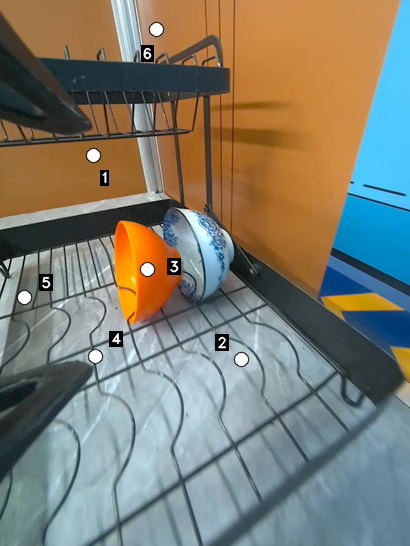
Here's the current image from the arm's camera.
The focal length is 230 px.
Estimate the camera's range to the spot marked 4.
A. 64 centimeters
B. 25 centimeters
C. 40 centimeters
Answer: B
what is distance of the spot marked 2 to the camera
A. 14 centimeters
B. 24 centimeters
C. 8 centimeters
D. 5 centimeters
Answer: B
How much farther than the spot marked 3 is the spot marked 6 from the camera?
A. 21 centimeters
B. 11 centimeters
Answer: A
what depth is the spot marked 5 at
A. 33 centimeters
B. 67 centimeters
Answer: A
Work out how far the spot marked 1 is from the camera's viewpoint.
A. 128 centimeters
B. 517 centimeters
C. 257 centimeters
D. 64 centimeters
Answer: D
